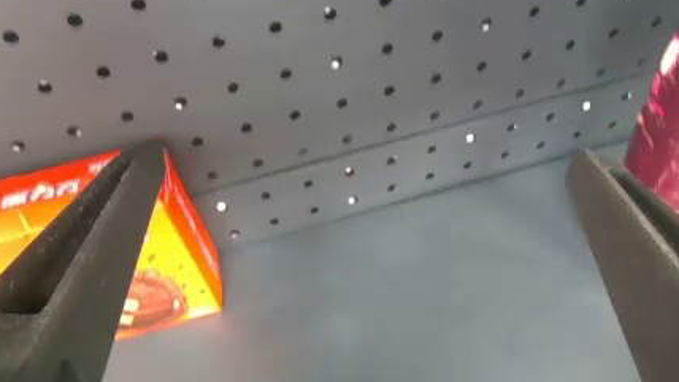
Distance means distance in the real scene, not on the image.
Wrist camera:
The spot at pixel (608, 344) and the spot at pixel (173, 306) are 228 millimeters apart.
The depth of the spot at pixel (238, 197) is 289 millimeters.
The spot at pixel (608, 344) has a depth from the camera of 273 millimeters.
